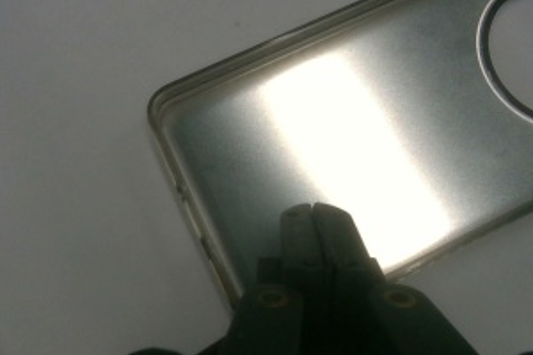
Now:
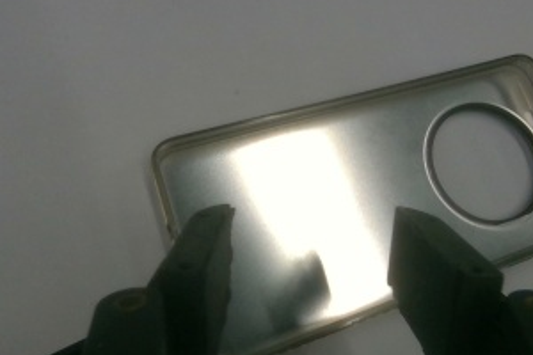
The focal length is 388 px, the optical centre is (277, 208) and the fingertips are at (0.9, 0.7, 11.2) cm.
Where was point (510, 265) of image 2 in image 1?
out of view
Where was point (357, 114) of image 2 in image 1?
[386, 19]
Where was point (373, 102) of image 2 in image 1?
[404, 0]
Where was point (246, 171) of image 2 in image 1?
[265, 109]
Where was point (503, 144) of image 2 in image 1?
out of view
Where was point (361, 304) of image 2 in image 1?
[420, 248]
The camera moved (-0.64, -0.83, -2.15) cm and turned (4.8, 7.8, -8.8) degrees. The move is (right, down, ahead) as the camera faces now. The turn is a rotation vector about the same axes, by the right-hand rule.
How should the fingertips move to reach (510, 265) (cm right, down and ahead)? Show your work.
Same point in image 1: out of view, so can't triangulate
Depth ≈ 15.2 cm
Right of the camera = (x - centre x) × depth / focal length = (510 - 277) × 15.2 / 388 = 9.1 cm
Down from the camera = (y - centre y) × depth / focal length = (265 - 208) × 15.2 / 388 = 2.2 cm
From the fingertips = (right, down, depth) - fingertips = (9.1, 2.2, 15.2) - (0.9, 0.7, 11.2) = (8.2, 1.5, 4.0) cm
Would the fingertips close on that exact spot? no
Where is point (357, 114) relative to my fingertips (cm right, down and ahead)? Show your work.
Same point in image 1: (386, 19)
Lens distortion: small
With the camera's turn undone = (386, 19) rotated by (-4.8, -7.8, 8.8) degrees = (351, 76)
Parallax in y = 76 - 114 = -38 px
Pixels from centre = 76 - 208 = -132 px
Depth = (focal length × move down - pixels from centre × move ahead) / parallax = (388 × (-0.83) - (-132) × (-2.15)) / (-38) = (-322.04 - 283.8) / (-38) = -605.84 / (-38) = 15.9 cm
Right of the camera = (x - centre x) × depth / focal length = (357 - 277) × 15.9 / 388 = 3.3 cm
Down from the camera = (y - centre y) × depth / focal length = (114 - 208) × 15.9 / 388 = -3.9 cm
From the fingertips = (right, down, depth) - fingertips = (3.3, -3.9, 15.9) - (0.9, 0.7, 11.2) = (2.4, -4.6, 4.7) cm
Would the fingertips close on that exact spot? no
